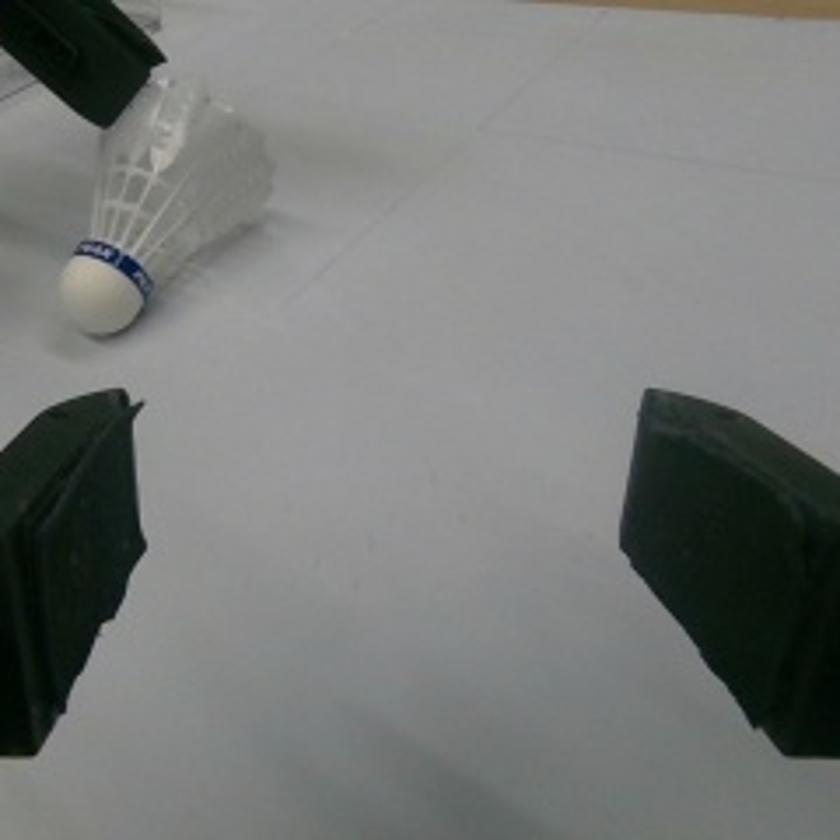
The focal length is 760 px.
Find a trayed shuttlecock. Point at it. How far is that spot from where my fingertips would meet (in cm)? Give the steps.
Where the fingertips would meet: pixel (380, 463), depth ≈ 11.2 cm
Trayed shuttlecock: pixel (183, 162), depth ≈ 23.3 cm
Ahead = object depth - fingertip depth = 23.3 - 11.2 = 12.1 cm
Right of the fingertips ≈ -5.1 cm
Down from the fingertips ≈ -8.5 cm
Distance = √(ahead² + right² + down²) = √(12.1² + (-5.1)² + (-8.5)²) = 15.6 cm
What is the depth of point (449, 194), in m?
0.27
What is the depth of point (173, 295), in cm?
24.9
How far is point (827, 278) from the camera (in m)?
0.21
